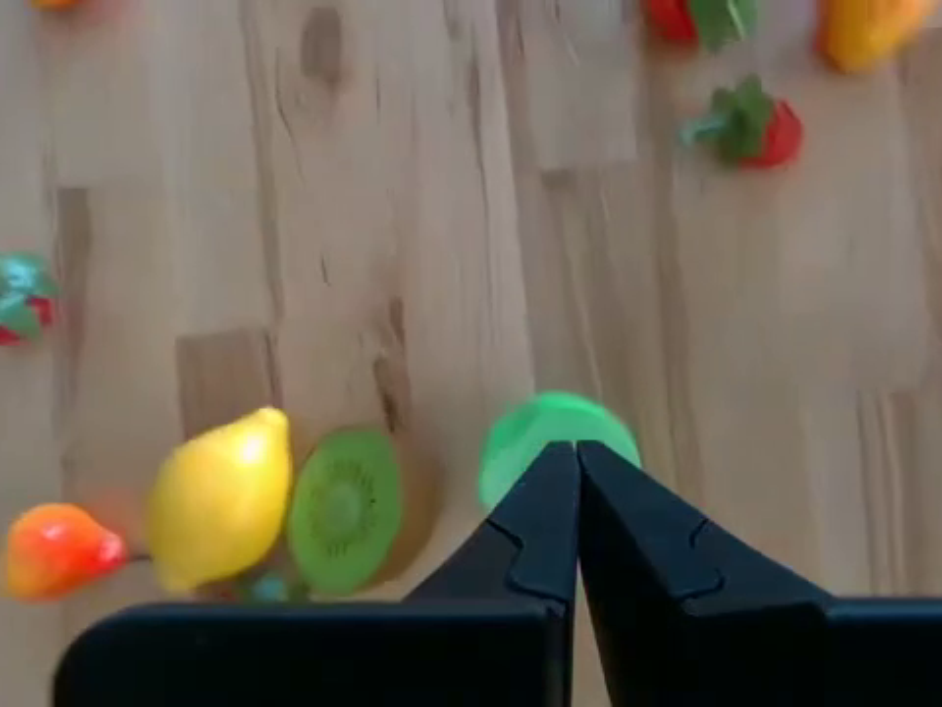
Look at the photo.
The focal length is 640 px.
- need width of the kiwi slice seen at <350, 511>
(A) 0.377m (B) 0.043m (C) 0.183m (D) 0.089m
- (B) 0.043m
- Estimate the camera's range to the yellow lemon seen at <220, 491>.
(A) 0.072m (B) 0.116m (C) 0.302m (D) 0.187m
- (D) 0.187m
